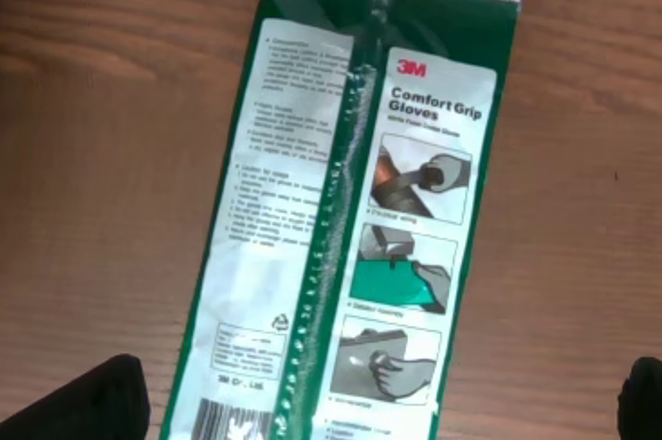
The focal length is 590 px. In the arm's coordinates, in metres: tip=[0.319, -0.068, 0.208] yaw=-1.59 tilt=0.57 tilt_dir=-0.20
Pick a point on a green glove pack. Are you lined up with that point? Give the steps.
Green glove pack: pixel (300, 424)
Spot straight below the gripper: (331, 291)
Error right in the image: about -0.014 m
Error up in the image: about -0.063 m
Image right, in the arm's axes = (cos(yaw), sin(yaw)) = (cos(-1.59), sin(-1.59)) = (-0.019, -1.000)
Image up, in the arm's axes = (-sin(yaw), cos(yaw)) = (1.000, -0.019)
Move = error right * image right + error up * image up = -0.014 * (-0.019, -1.000) + (-0.063) * (1.000, -0.019) = (-0.063, 0.015) m
New position = tip + move = (0.319, -0.068) + (-0.063, 0.015) = (0.256, -0.053) m
Distance to move = sqrt((-0.063)^2 + 0.015^2) = 0.065 m
Lined up (within 0.02 m)? 0.065 >= 0.02, so no
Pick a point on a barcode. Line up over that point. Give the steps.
Barcode: pixel (228, 433)
Spot straight below the gripper: (331, 291)
Error right in the image: about -0.048 m
Error up in the image: about -0.067 m
Image right, in the arm's axes = (cos(yaw), sin(yaw)) = (cos(-1.59), sin(-1.59)) = (-0.019, -1.000)
Image up, in the arm's axes = (-sin(yaw), cos(yaw)) = (1.000, -0.019)
Move = error right * image right + error up * image up = -0.048 * (-0.019, -1.000) + (-0.067) * (1.000, -0.019) = (-0.066, 0.049) m
New position = tip + move = (0.319, -0.068) + (-0.066, 0.049) = (0.253, -0.019) m
Distance to move = sqrt((-0.066)^2 + 0.049^2) = 0.082 m
Already lined up (within 0.02 m)? 0.082 >= 0.02, so no
